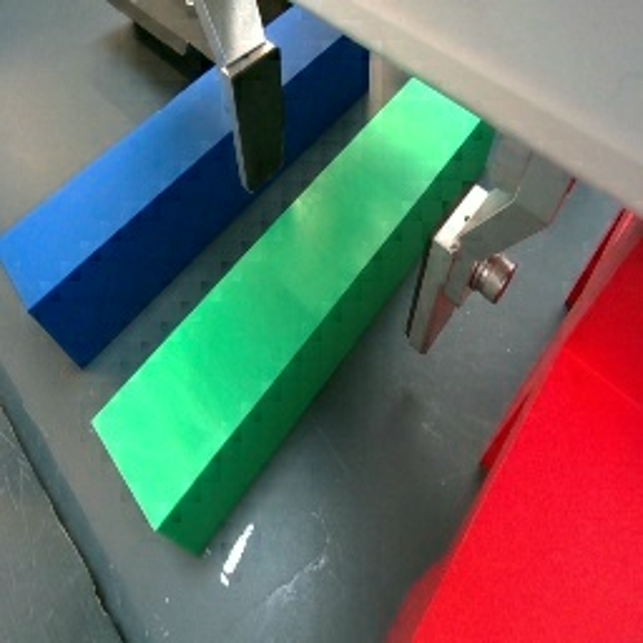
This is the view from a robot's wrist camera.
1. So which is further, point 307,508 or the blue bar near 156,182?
The blue bar near 156,182.
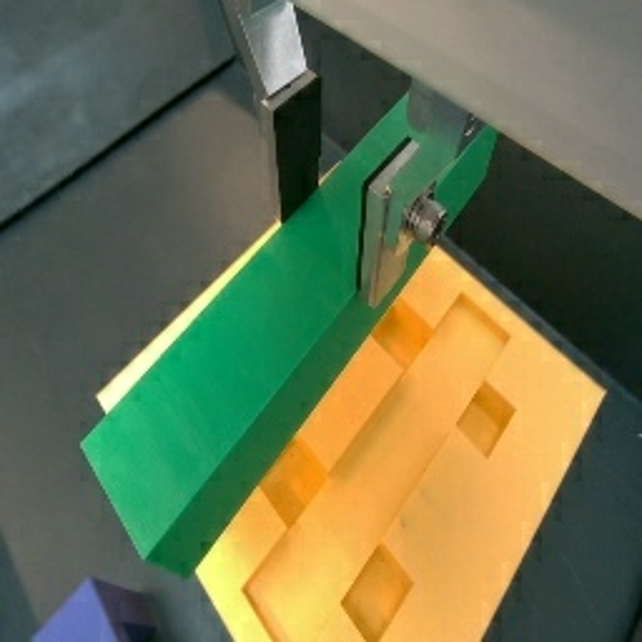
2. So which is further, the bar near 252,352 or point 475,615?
Point 475,615.
